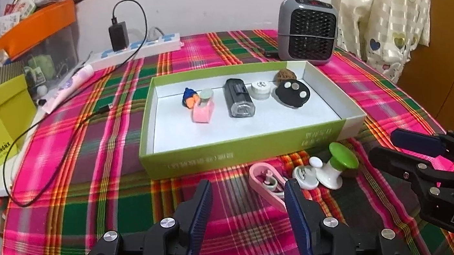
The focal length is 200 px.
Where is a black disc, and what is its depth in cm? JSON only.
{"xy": [293, 94], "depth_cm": 26.0}
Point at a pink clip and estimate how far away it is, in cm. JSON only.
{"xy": [267, 182], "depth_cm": 16.3}
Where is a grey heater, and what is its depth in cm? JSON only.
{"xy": [308, 30], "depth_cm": 31.6}
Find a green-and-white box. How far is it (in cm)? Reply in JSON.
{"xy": [222, 157], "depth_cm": 17.4}
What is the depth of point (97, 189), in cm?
15.6
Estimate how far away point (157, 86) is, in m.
0.26
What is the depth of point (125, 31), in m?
0.37
